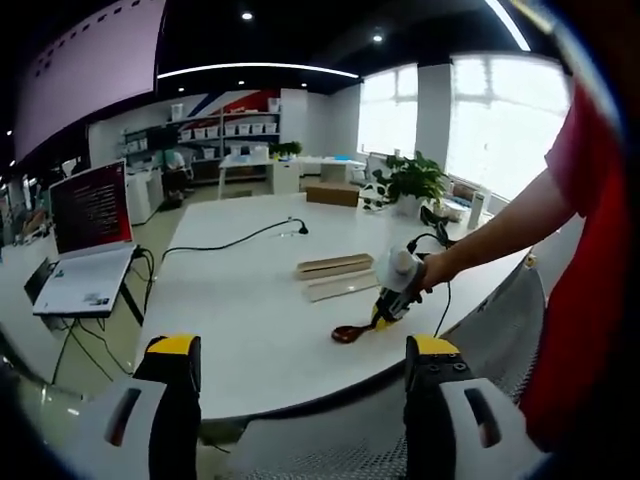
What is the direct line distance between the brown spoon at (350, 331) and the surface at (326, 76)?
roughly 252.5 inches

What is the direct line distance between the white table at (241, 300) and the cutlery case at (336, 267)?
roughly 11.0 inches

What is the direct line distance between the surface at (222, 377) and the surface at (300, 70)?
roughly 248.8 inches

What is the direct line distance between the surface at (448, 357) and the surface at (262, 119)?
roughly 257.5 inches

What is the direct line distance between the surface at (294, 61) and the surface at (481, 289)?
roughly 213.4 inches

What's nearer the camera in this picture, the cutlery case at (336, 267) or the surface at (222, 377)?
the surface at (222, 377)

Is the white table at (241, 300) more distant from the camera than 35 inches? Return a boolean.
false

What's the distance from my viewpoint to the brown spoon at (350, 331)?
roughly 15.7 inches

